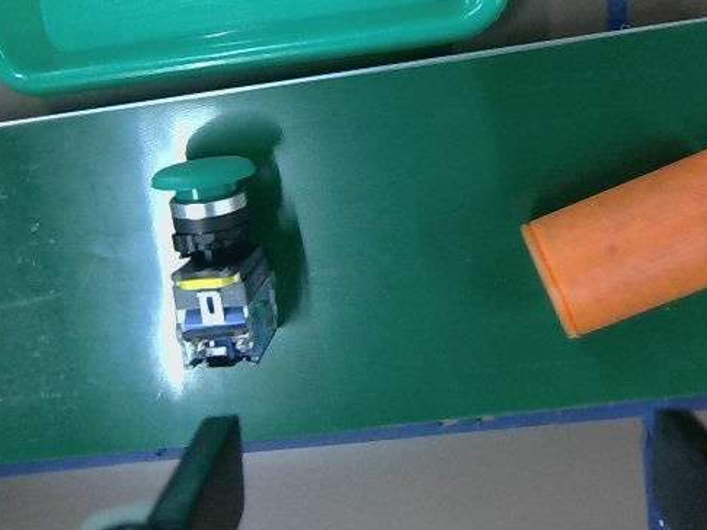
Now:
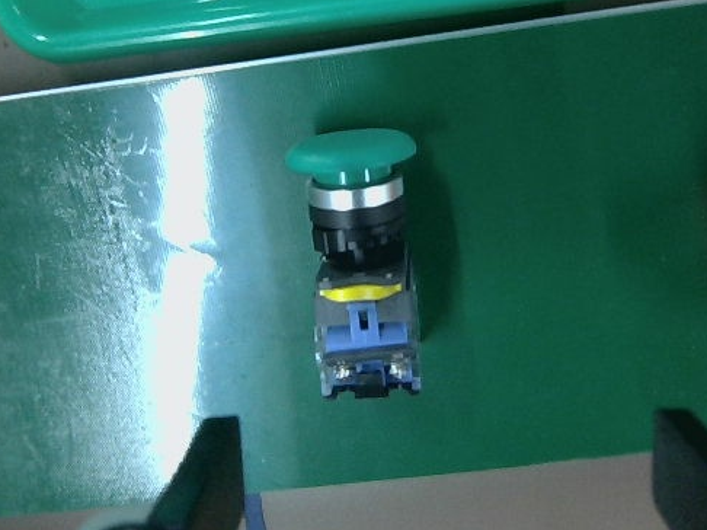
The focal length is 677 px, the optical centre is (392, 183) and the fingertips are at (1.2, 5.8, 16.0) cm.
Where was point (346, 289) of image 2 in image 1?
[193, 280]
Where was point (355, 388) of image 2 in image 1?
[209, 359]
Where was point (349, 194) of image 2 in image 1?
[202, 206]
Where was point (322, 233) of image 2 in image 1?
[177, 237]
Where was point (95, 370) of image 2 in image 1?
[22, 349]
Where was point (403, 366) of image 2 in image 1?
[245, 342]
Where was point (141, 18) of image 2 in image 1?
[101, 60]
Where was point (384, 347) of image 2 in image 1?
[227, 326]
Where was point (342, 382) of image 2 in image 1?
[199, 354]
